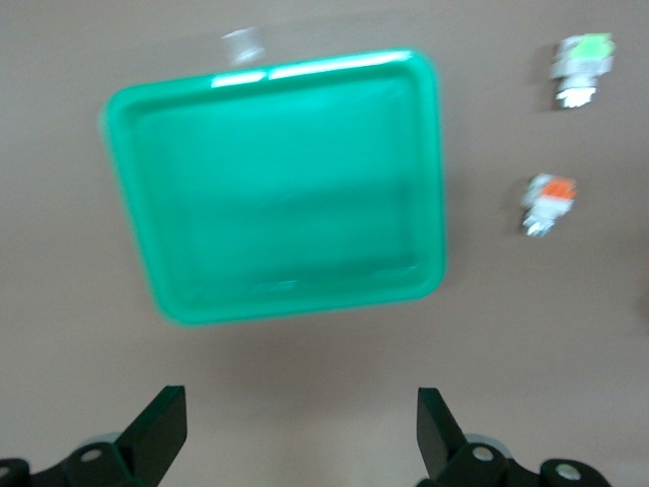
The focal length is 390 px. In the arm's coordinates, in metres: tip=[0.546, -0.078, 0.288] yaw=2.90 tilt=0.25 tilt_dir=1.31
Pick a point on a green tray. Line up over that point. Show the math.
Green tray: pixel (431, 183)
Going straight down, the gripper lands at: (318, 215)
Offset right in the image ~ 0.118 m
Offset up in the image ~ 0.038 m
Image right, in the arm's axes = (cos(yaw), sin(yaw)) = (cos(2.90), sin(2.90)) = (-0.971, 0.239)
Image up, in the arm's axes = (-sin(yaw), cos(yaw)) = (-0.239, -0.971)
Move = offset right * image right + offset up * image up = 0.118 * (-0.971, 0.239) + 0.038 * (-0.239, -0.971) = (-0.124, -0.009) m
Target = tip + move = (0.546, -0.078) + (-0.124, -0.009) = (0.422, -0.087) m
Length of the move = sqrt((-0.124)**2 + (-0.009)**2) = 0.124 m
Lined up before the move (within 0.02 m)? 0.124 >= 0.02, so no
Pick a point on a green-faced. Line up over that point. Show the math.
Green-faced: pixel (580, 66)
Going straight down, the gripper lands at: (318, 215)
Offset right in the image ~ 0.260 m
Offset up in the image ~ 0.149 m
Image right, in the arm's axes = (cos(yaw), sin(yaw)) = (cos(2.90), sin(2.90)) = (-0.971, 0.239)
Image up, in the arm's axes = (-sin(yaw), cos(yaw)) = (-0.239, -0.971)
Move = offset right * image right + offset up * image up = 0.260 * (-0.971, 0.239) + 0.149 * (-0.239, -0.971) = (-0.288, -0.083) m
Target = tip + move = (0.546, -0.078) + (-0.288, -0.083) = (0.258, -0.161) m
Length of the move = sqrt((-0.288)**2 + (-0.083)**2) = 0.300 m
Lined up before the move (within 0.02 m)? 0.300 >= 0.02, so no
